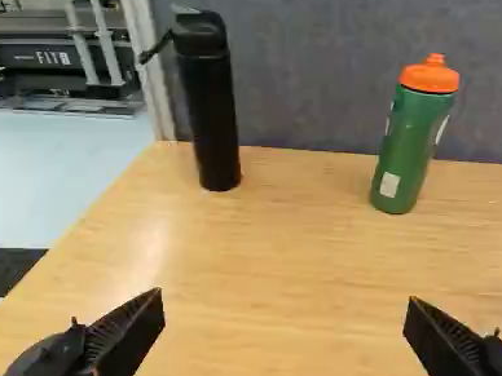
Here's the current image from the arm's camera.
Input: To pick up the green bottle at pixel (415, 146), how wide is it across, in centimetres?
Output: 6.8 centimetres
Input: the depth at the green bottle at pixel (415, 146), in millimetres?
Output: 393 millimetres
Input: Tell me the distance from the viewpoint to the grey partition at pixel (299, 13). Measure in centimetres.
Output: 50.0 centimetres
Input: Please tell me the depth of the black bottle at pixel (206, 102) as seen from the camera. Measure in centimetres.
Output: 41.2 centimetres
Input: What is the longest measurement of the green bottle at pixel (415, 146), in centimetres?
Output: 21.2 centimetres
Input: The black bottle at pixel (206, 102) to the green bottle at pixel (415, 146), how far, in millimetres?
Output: 281 millimetres
